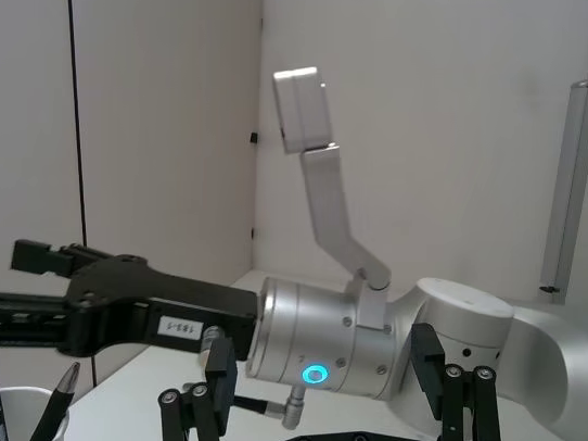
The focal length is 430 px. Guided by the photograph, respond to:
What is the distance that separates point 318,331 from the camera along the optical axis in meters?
0.228

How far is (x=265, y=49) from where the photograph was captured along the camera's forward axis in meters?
0.693

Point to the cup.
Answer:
(12, 427)

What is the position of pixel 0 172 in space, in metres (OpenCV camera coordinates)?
(-0.230, -0.038, 0.337)

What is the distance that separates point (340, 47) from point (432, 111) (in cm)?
17.4

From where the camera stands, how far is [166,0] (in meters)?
0.470

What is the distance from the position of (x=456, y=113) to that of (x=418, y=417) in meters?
0.507

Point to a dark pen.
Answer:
[48,413]

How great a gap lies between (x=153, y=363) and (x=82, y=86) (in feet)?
1.041

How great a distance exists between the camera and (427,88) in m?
0.633

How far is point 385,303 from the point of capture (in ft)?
0.777

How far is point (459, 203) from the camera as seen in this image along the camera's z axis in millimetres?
663

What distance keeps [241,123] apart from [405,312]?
1.686 feet

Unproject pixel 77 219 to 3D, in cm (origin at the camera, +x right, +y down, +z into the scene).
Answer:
(-20.9, -0.1, 41.7)

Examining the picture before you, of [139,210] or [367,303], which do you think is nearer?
[367,303]

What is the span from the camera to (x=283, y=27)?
2.208ft

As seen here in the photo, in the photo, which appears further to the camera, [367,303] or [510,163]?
[510,163]

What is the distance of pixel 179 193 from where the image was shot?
1.872ft

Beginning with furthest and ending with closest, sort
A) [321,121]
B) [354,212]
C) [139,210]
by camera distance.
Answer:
1. [354,212]
2. [139,210]
3. [321,121]
